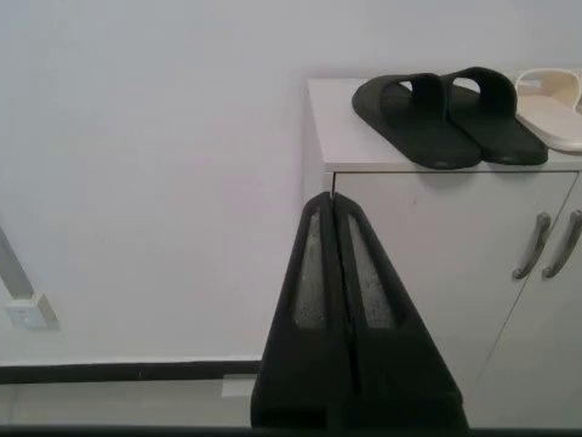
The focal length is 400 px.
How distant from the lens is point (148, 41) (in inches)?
20.11

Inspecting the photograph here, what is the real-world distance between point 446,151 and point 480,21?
1.041 feet

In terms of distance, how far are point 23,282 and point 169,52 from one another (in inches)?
19.74

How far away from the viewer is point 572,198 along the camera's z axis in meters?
0.37

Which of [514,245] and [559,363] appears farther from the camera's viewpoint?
[559,363]

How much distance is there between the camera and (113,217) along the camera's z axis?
0.65m

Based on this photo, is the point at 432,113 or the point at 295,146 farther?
the point at 295,146

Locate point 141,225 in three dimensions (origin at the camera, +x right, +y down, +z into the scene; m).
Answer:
(-0.253, 0.011, 0.659)

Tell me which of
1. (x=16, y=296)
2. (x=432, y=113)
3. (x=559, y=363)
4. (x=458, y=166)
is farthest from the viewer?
(x=16, y=296)

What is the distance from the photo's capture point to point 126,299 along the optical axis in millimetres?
749

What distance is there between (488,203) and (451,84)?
0.12 m

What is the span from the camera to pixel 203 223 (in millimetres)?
664

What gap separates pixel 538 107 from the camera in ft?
1.38

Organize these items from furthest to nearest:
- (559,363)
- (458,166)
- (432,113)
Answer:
(559,363), (432,113), (458,166)

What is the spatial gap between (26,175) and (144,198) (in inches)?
6.95

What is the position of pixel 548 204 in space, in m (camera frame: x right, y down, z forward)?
(0.249, -0.014, 0.373)

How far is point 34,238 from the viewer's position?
66.2cm

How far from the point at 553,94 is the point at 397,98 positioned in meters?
0.19

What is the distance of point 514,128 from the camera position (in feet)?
1.22

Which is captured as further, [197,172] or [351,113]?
[197,172]

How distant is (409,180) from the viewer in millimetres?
342

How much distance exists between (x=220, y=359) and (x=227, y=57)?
630 mm

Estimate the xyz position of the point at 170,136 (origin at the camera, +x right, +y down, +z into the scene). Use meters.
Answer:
(-0.179, -0.121, 0.580)
